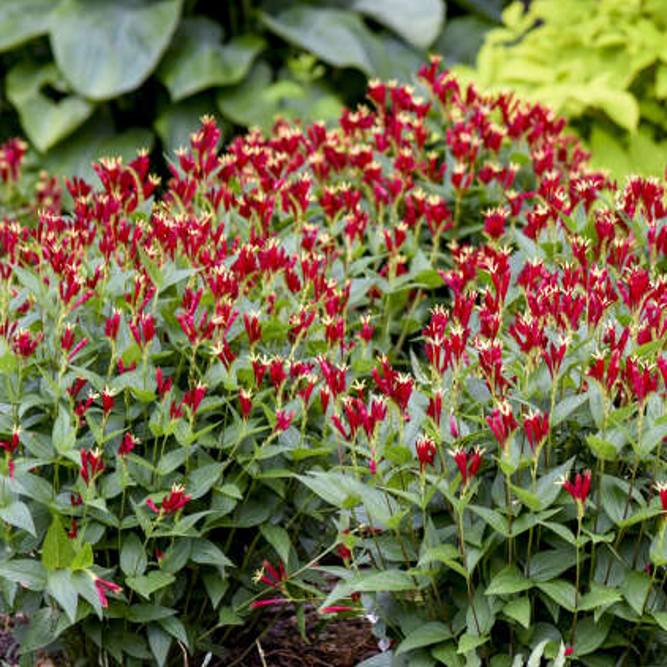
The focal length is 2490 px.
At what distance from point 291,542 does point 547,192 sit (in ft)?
4.97

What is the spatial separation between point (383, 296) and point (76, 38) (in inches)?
235

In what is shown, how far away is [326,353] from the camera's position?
5.40 meters

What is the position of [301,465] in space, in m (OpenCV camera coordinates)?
(-0.07, 0.29, 5.44)

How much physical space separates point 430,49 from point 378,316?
751 cm

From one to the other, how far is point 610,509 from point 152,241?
5.36ft

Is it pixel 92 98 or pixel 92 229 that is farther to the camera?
pixel 92 98

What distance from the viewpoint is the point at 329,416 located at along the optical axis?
204 inches

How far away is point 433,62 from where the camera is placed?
7.74 metres

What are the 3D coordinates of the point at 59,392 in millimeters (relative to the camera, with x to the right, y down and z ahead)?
(-564, 122, 5122)

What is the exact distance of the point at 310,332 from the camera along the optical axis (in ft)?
18.0

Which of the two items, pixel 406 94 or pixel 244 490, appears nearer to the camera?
pixel 244 490

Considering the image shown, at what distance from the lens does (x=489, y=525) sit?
16.4ft

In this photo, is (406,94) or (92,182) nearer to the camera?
(406,94)

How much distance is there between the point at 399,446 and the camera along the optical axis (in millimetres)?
4714

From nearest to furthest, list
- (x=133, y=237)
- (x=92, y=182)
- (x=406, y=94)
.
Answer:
(x=133, y=237)
(x=406, y=94)
(x=92, y=182)

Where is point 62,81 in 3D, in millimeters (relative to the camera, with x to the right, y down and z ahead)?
(-1347, -1253, 12380)

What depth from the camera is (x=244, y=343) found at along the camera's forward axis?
5.56 meters

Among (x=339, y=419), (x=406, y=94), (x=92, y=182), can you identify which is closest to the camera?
(x=339, y=419)

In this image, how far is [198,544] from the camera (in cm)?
525

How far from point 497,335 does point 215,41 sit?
7754 millimetres

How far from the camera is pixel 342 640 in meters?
6.25

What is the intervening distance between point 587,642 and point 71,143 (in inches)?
317
